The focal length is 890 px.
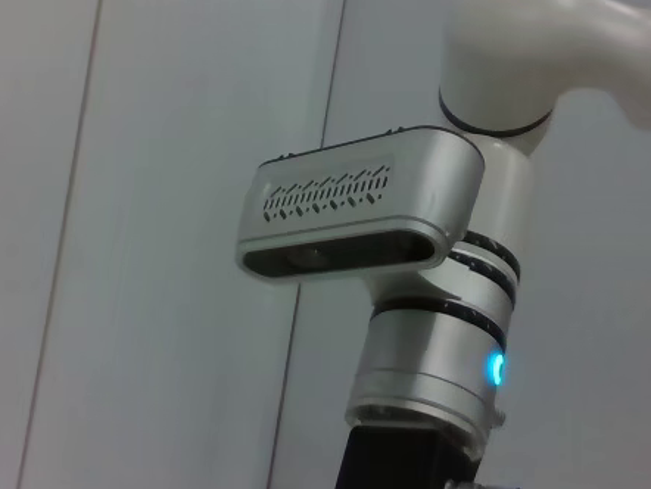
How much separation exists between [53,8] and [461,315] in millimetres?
364

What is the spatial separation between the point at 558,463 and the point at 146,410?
38.1cm

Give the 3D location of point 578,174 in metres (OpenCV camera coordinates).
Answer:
(0.237, -0.066, 0.871)

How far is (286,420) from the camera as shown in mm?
957

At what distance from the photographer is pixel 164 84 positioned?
726 mm

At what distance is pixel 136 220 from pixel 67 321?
10.5 cm

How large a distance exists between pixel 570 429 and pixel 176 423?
360 mm

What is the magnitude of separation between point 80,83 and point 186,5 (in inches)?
5.80

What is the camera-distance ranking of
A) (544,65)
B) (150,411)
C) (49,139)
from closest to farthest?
(544,65), (49,139), (150,411)

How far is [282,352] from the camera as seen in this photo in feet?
3.13

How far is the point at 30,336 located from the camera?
0.61 meters

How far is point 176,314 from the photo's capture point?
77.3 centimetres

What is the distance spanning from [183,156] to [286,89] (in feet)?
0.62

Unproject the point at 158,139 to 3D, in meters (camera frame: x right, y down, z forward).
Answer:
(-0.136, -0.086, 0.724)

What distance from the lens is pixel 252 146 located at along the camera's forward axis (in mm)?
859

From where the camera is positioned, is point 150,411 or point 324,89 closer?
point 150,411

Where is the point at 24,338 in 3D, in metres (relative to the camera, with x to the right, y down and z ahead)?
(-0.209, 0.065, 0.611)

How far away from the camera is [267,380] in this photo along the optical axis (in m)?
0.93

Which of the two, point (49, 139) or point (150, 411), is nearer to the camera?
point (49, 139)

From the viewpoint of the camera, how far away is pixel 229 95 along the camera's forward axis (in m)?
0.81

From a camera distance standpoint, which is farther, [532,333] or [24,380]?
[532,333]

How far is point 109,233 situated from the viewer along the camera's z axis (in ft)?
2.24

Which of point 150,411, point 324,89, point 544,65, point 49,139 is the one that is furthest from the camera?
point 324,89
